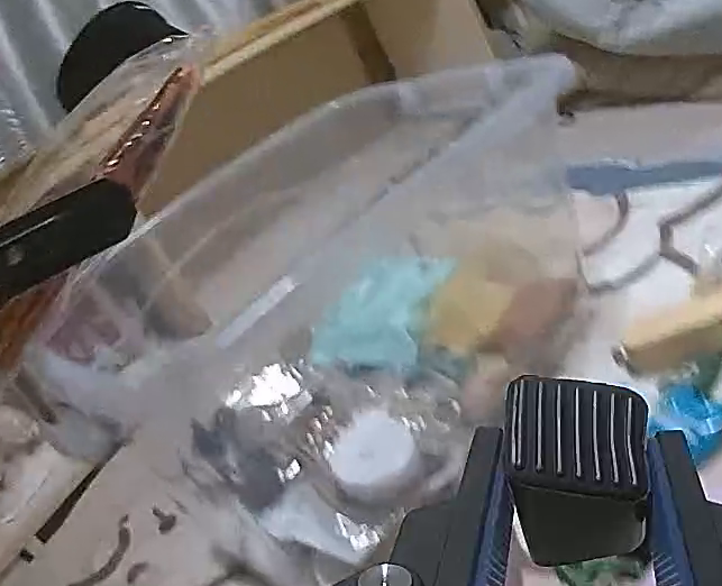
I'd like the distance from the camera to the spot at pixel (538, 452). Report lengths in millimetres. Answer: 112 millimetres
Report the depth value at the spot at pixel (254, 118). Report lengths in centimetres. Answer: 115.4 centimetres
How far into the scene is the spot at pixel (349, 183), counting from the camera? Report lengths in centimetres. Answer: 63.4 centimetres
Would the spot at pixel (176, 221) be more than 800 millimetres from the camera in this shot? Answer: No
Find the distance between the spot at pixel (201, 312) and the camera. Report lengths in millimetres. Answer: 559 millimetres
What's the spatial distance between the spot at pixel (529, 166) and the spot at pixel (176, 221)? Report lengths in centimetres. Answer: 27.6 centimetres
